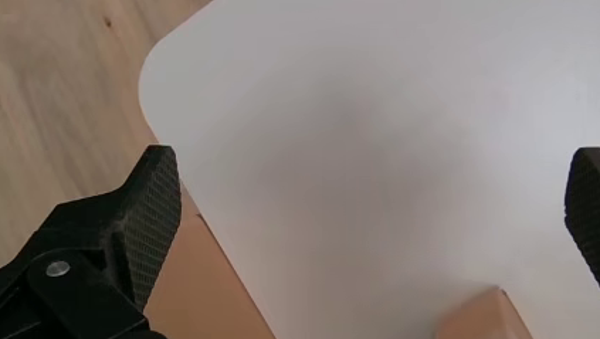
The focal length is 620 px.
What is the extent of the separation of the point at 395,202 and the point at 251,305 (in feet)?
0.446

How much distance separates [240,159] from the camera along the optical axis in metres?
0.463

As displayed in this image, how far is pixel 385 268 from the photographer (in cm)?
45.4

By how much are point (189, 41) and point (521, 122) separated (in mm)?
245

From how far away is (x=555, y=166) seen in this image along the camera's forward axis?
41.5 cm

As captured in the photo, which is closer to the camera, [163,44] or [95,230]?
[95,230]

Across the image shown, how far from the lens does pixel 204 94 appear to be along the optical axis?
460 millimetres

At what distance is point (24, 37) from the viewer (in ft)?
1.589

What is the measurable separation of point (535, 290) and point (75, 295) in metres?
0.391

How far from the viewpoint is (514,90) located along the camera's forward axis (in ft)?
1.351

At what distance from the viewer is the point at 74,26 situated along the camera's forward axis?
47.4 cm

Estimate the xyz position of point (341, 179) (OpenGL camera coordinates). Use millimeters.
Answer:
(31, -7, -450)

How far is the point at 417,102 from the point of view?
1.403ft

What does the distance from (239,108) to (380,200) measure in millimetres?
124

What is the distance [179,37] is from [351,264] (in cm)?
21.0

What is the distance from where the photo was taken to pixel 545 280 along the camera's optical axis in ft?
1.408

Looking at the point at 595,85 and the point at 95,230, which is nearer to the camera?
the point at 95,230

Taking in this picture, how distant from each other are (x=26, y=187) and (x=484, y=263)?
0.361m

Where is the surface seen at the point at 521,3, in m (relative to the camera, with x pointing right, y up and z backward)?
(0.149, 0.112, -0.400)

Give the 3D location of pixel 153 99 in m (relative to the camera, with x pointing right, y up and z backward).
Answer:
(-0.109, 0.053, -0.469)
